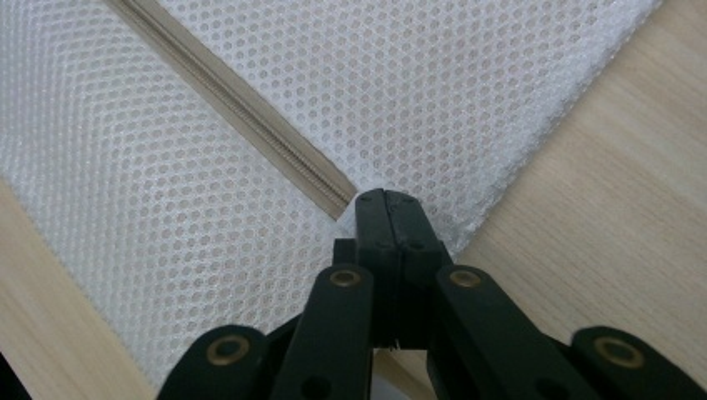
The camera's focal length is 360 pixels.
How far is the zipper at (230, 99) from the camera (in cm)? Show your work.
Actual size ≈ 1.4 cm
Endpoints: (218, 112), (246, 83)
Size in pixels = √((246 - 218)² + (112 - 83)²) = 40 px
Depth = focal length × actual size / size in pixels = 360 × 1.4 / 40 = 12.6 cm
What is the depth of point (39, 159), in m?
0.14
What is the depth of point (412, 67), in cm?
11.7
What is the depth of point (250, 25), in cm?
12.9
